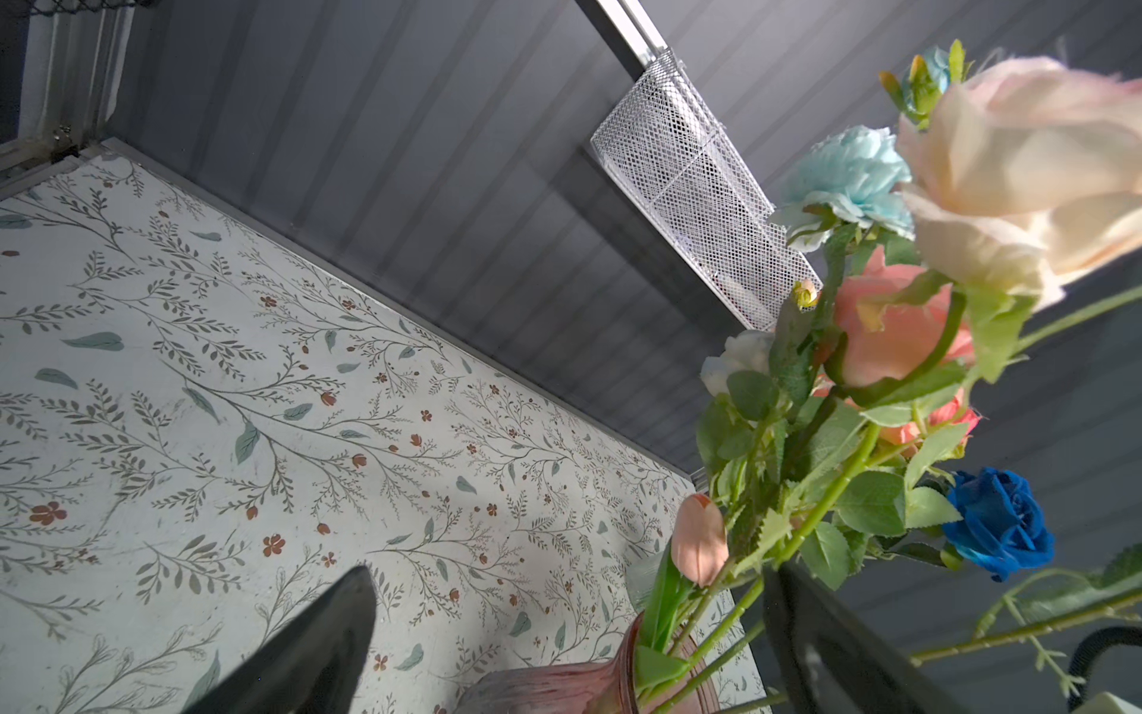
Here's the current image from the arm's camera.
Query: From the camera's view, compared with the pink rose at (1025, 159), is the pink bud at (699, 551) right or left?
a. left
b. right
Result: a
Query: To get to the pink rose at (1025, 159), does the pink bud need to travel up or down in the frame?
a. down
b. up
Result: b
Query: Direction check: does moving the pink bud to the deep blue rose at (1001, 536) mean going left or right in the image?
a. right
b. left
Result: a
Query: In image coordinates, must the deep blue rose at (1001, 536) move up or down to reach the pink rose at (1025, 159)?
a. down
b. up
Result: b
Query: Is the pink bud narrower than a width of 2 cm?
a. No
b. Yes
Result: a
